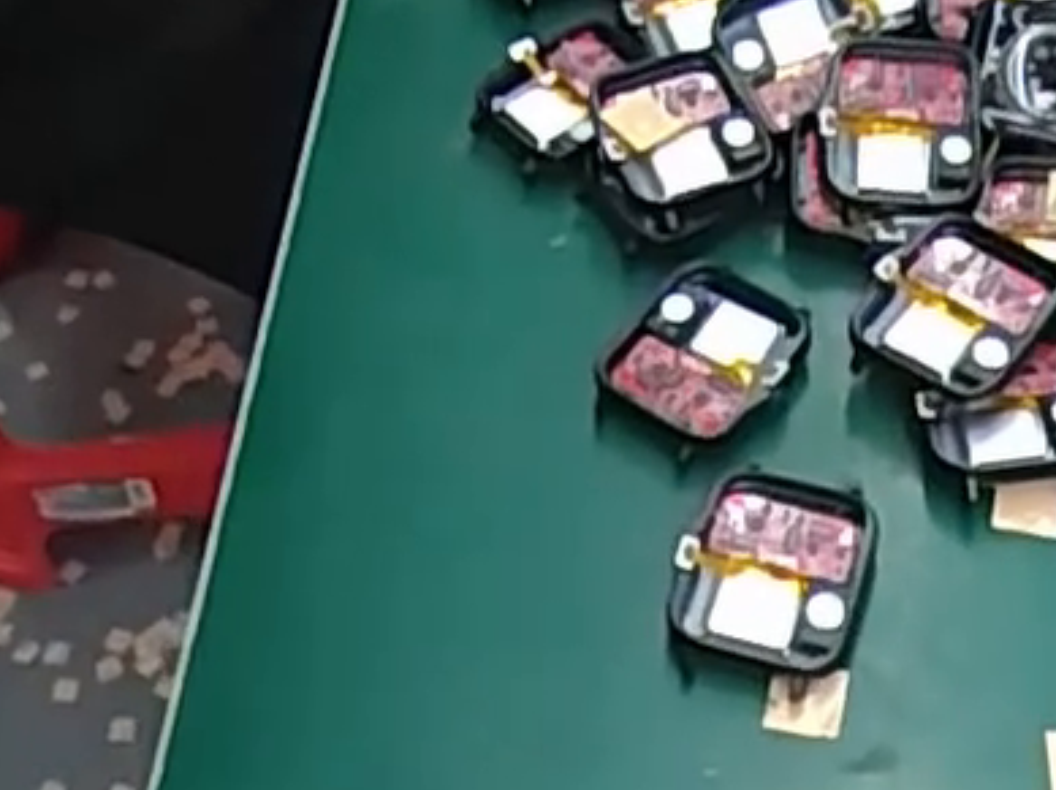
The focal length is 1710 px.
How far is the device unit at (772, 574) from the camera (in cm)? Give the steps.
Edges: (671, 574), (872, 574)
True size ≈ 4.2 cm
Apparent size = 872 - 671 = 201 px
Distance = focal length * true size / apparent size = 1710 * 4.2 / 201 = 35.7 cm
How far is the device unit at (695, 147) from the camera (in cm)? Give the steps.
Edges: (600, 162), (753, 108)
True size ≈ 4.0 cm
Apparent size = sqrt((753 - 600)^2 + (162 - 108)^2) = 162 px
Distance = focal length * true size / apparent size = 1710 * 4.0 / 162 = 42.2 cm
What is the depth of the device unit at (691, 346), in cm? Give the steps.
Edges: (639, 318), (781, 395)
True size ≈ 3.7 cm
Apparent size = sqrt((781 - 639)^2 + (395 - 318)^2) = 162 px
Distance = focal length * true size / apparent size = 1710 * 3.7 / 162 = 39.1 cm
